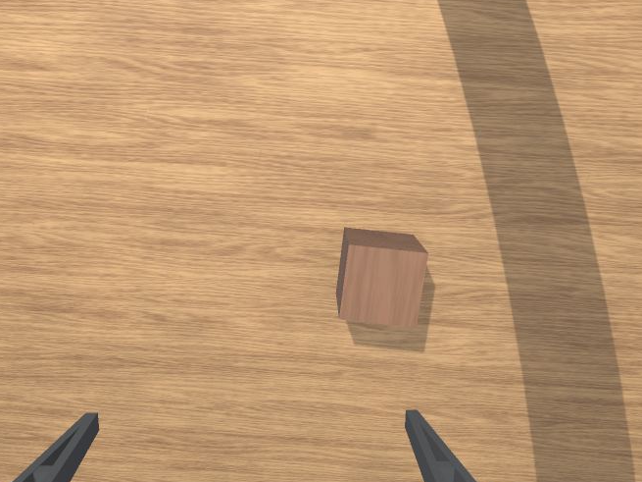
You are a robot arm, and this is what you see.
Input: is the gripper right of the cube
(yes/no)
Output: No.
Input: Which lies nearer to the arm's fingertips, point x=478, y=148 or point x=602, y=84?
Output: point x=478, y=148
Input: By how much should the gripper move forward to bring its tips level with the cube? Give it in mm. No need to be exact.
Output: 262
